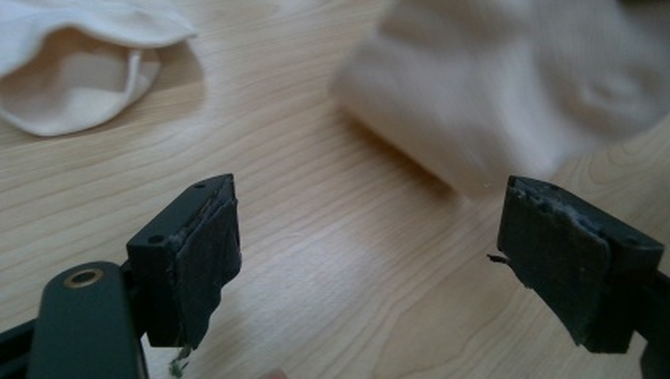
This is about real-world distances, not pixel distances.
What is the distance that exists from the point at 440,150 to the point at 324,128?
6.2cm

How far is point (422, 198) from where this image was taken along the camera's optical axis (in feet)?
0.538

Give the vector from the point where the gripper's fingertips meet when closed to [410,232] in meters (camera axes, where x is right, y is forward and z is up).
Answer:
(0.023, 0.037, -0.011)

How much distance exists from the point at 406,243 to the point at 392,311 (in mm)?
31

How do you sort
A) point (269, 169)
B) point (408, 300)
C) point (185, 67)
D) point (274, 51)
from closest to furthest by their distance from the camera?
point (408, 300), point (269, 169), point (185, 67), point (274, 51)

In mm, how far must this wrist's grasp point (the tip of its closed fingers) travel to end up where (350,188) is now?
45

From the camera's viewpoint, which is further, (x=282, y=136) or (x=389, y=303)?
(x=282, y=136)

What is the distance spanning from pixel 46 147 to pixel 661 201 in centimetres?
31.8

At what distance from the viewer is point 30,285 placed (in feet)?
0.350

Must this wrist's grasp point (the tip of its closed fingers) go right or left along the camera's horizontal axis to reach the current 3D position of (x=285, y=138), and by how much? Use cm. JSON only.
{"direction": "left", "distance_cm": 3.4}

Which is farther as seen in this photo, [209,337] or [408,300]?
[408,300]

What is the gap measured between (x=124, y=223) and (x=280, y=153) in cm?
7.0

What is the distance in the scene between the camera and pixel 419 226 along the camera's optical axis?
15.3 centimetres

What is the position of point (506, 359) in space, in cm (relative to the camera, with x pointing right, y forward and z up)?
(6.3, 12.5, -6.2)

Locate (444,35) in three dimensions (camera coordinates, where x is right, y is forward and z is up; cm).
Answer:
(4.0, 12.6, 5.7)

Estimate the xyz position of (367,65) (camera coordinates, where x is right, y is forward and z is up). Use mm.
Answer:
(14, 146, 53)

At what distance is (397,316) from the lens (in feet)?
0.412

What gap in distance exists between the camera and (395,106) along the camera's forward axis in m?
0.146

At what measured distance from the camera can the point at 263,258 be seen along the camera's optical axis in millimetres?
128

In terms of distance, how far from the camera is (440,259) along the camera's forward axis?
145mm

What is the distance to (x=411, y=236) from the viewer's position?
14.9 centimetres

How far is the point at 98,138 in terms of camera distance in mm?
145

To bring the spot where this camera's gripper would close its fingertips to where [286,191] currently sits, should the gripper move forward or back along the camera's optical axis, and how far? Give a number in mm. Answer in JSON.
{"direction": "forward", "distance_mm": 36}

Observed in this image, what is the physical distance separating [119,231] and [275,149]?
7.2cm

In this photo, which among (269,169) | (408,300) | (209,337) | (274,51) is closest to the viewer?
(209,337)

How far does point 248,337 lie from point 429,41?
123 millimetres

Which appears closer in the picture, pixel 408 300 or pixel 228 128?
pixel 408 300
